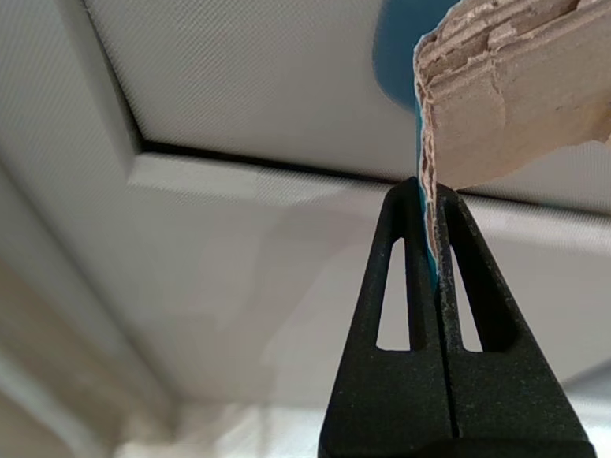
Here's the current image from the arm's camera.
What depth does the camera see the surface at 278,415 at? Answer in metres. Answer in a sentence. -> From the lens, the surface at 278,415 is about 0.719 metres away.
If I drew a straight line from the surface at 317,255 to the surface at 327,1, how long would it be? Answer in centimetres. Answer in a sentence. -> The direct distance between the surface at 317,255 and the surface at 327,1 works out to 15.6 centimetres.
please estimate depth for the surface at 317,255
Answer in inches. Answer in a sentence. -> Relative to the camera, the surface at 317,255 sits at a depth of 11.0 inches.
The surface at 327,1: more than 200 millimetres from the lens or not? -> no
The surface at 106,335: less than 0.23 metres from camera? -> no
